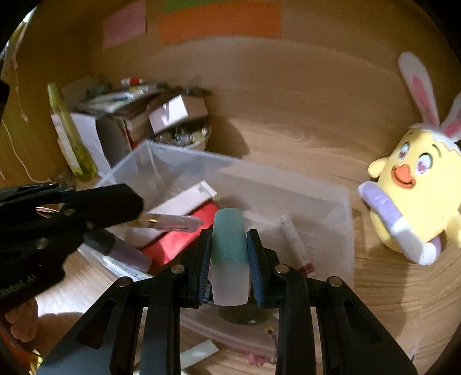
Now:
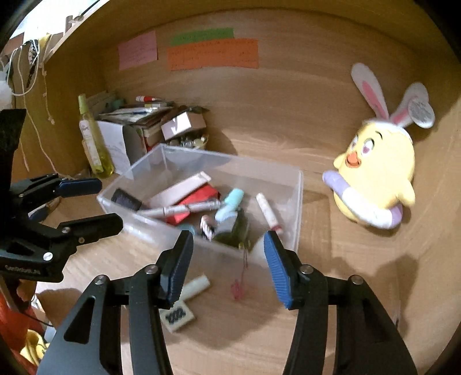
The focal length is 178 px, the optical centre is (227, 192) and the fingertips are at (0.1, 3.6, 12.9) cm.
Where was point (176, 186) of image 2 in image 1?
[169, 202]
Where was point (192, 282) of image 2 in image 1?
[193, 349]
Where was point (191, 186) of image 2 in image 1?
[189, 203]
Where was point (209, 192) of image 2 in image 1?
[214, 214]
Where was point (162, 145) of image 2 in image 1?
[148, 142]
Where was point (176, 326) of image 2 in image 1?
out of view
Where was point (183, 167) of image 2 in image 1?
[178, 169]
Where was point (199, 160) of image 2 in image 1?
[200, 161]
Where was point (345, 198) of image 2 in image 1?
[393, 229]
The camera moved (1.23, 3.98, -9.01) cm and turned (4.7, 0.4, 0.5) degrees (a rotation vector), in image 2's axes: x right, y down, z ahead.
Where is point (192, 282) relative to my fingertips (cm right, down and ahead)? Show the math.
Same point in image 1: (193, 349)
Lens distortion: too large to triangulate
Depth: about 18.7 cm
Right of the camera: about -4.1 cm
Down from the camera: about 10.6 cm
From the fingertips = (right, down, depth) - fingertips = (-4.1, 10.6, 18.7) - (0.1, 3.6, 12.9) = (-4.2, 7.0, 5.8) cm
Between the fingers? no
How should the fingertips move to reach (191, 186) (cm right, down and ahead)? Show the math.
Same point in image 1: (189, 203)
Lens distortion: small
Corrected for the turn = (189, 203) rotated by (-4.7, -0.4, -0.5) degrees = (188, 218)
Disparity in y = 218 - 186 = 32 px
Pixels from centre = 218 - 192 = 26 px
Depth = (focal length * move down - pixels from centre * move ahead) / disparity = (178 * 3.98 - 26 * (-9.01)) / 32 = (708.44 - (-234.26)) / 32 = 942.7 / 32 = 29.5 cm
Right of the camera = (x - centre x) * depth / focal length = (191 - 227) * 29.5 / 178 = -6.0 cm
Down from the camera = (y - centre y) * depth / focal length = (186 - 192) * 29.5 / 178 = -1.0 cm
From the fingertips = (right, down, depth) - fingertips = (-6.0, -1.0, 29.5) - (0.1, 3.6, 12.9) = (-6.1, -4.6, 16.6) cm
Between the fingers? no
